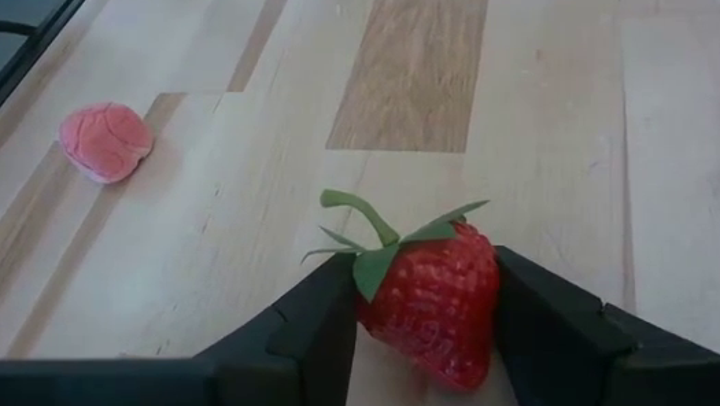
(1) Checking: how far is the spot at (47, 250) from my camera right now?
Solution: around 16.3 cm
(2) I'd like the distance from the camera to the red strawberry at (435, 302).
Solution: around 8.6 cm
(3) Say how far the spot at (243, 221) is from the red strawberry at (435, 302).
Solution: around 7.7 cm
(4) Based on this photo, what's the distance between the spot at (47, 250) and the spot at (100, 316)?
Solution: around 4.2 cm
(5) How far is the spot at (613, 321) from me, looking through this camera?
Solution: around 6.6 cm
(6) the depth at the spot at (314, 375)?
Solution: around 6.5 cm
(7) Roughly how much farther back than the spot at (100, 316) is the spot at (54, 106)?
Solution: around 6.7 cm
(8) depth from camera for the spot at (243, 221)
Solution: around 14.2 cm
